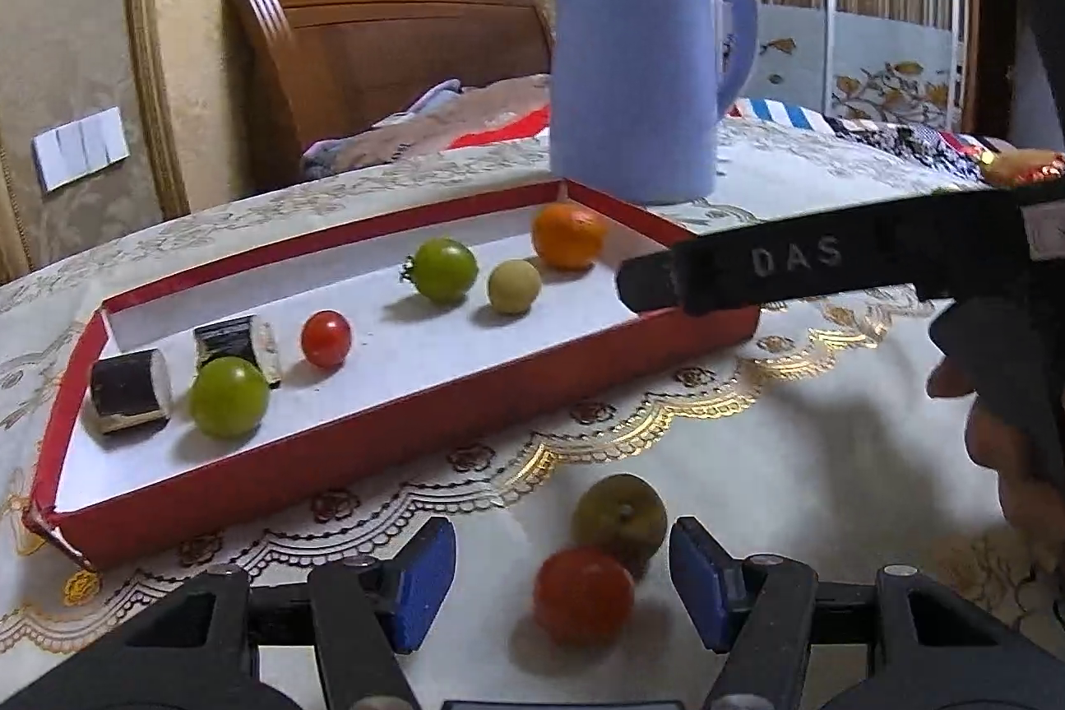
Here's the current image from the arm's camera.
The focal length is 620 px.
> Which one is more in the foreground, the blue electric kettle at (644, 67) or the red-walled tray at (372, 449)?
the red-walled tray
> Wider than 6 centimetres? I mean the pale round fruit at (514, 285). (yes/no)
no
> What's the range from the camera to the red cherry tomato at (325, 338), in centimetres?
approx. 26.9 centimetres
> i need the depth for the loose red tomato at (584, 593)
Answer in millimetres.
approx. 151 millimetres
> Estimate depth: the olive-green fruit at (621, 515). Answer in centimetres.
approx. 17.2 centimetres
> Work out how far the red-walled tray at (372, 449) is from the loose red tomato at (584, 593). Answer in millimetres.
approx. 97 millimetres
